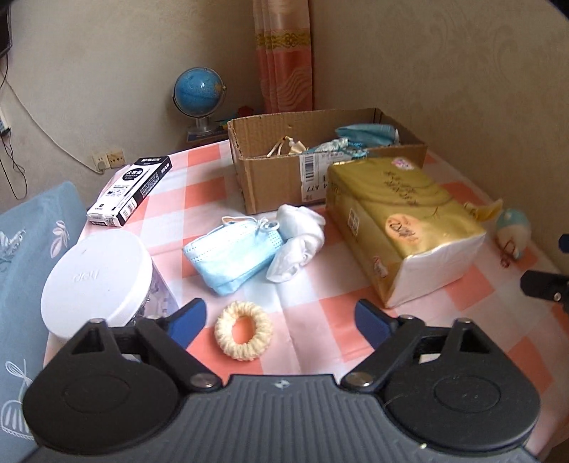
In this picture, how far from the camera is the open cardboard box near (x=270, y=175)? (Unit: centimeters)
25.6

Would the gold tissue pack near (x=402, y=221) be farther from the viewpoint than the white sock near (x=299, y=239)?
No

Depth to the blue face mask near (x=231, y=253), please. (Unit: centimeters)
20.7

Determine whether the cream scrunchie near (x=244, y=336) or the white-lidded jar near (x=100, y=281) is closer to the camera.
white-lidded jar

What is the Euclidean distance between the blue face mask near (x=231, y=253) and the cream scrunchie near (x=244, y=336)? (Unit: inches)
2.6

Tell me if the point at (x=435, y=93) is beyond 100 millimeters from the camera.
Yes

